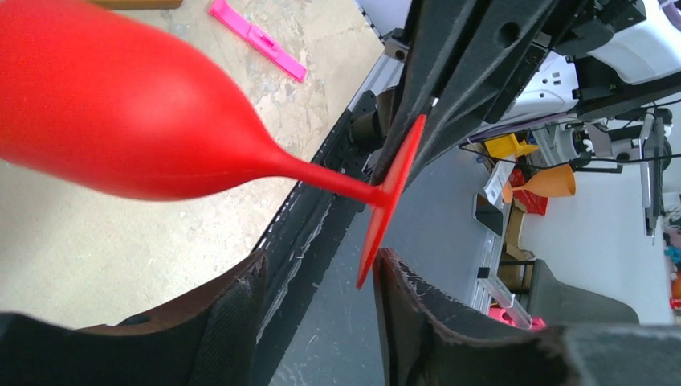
Find the depth of the point at 312,102. Answer in centimeters.
Answer: 56
Depth estimate for the point at 368,55, please. Answer in centimeters.
Answer: 68
Say how far the point at 312,102 is from the point at 368,55. Answer in centimeters.
Answer: 20
So how far away from us is the point at 543,283 in this picture (centimeters)?
Answer: 210
Compute the depth of the point at 299,207 in camera coordinates. Answer in centimeters.
Answer: 51
I'd like the distance from the camera to the point at 379,355. Answer in centimeters.
Answer: 57
Q: distance between the point at 379,355 and the point at 543,283 (centimeters)?
Answer: 194
